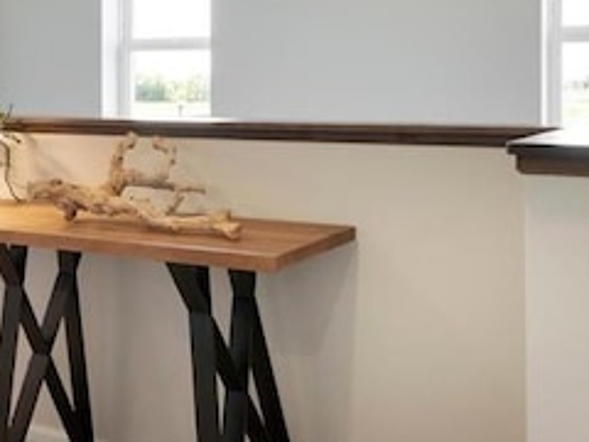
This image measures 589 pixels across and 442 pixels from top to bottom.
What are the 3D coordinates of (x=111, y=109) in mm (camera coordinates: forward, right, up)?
(4509, -1022, 643)

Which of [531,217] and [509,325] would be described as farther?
[509,325]

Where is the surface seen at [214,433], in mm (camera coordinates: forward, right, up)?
(1994, -184, -494)

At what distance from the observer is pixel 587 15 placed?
3.12 m

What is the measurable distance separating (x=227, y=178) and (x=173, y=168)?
0.18 m

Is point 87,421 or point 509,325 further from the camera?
point 87,421

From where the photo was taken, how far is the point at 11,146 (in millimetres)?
2661

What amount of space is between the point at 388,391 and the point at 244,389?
40cm

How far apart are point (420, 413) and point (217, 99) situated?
90.5 inches

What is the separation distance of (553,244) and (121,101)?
3422 mm

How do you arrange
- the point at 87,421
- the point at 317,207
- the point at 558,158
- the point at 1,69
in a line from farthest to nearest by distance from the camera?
the point at 1,69 → the point at 87,421 → the point at 317,207 → the point at 558,158

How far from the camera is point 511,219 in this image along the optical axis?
6.44 feet

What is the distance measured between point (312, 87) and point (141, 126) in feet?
4.96

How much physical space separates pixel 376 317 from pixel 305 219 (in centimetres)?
33

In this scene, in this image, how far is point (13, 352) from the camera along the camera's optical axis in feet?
7.61

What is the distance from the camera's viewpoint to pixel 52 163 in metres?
2.61

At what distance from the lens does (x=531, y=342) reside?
59.4 inches

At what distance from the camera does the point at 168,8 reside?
4.24 meters

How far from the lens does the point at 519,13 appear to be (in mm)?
3180

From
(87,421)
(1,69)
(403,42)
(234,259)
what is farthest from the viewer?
(1,69)

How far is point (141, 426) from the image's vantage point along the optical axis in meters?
2.64

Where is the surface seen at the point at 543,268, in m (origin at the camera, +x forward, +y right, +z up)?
(1.47, 0.47, -0.09)

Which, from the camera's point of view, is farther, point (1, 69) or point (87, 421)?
point (1, 69)
